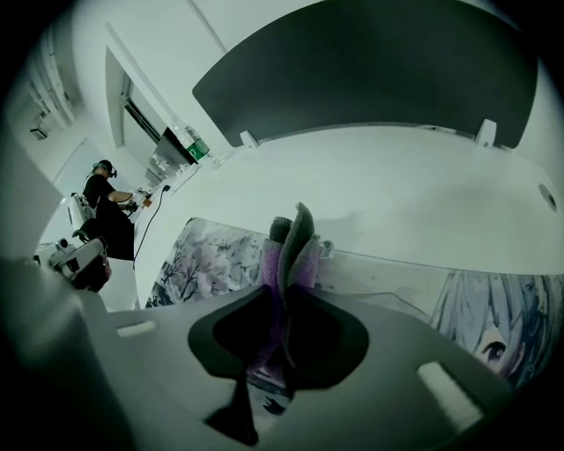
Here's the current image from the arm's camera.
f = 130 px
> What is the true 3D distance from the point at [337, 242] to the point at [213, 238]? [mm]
roughly 200 mm
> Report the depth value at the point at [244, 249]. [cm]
roughly 17.6 cm
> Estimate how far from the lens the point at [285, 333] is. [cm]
roughly 9.6 cm
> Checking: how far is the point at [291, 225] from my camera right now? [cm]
roughly 11.3 cm
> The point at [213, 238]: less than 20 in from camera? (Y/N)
Y
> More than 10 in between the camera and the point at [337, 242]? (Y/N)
N
